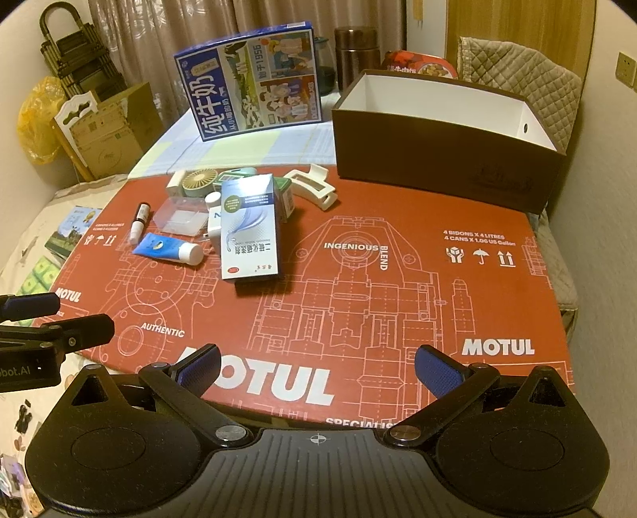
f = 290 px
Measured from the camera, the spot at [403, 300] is 315 mm away.
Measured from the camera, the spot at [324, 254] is 367 mm away.
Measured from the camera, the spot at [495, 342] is 269 mm away.
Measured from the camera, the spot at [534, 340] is 261 mm away.
